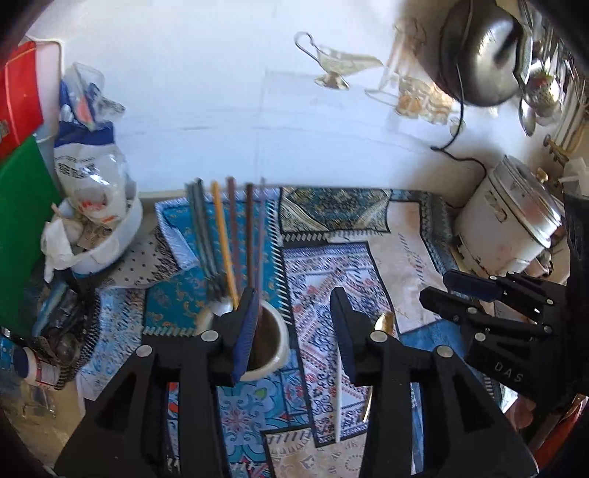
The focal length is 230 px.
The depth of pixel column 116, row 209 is 23.8 cm.
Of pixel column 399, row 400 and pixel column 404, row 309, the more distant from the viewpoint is pixel column 404, row 309.
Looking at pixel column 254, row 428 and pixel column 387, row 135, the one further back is pixel column 387, row 135.
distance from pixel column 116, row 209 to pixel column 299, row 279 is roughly 30.1 cm
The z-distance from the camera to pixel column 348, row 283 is 37.0 cm.
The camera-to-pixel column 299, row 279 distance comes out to 36.0 cm.
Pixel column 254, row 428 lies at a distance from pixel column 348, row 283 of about 27.2 cm.
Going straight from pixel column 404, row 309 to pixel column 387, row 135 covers 30.8 cm.
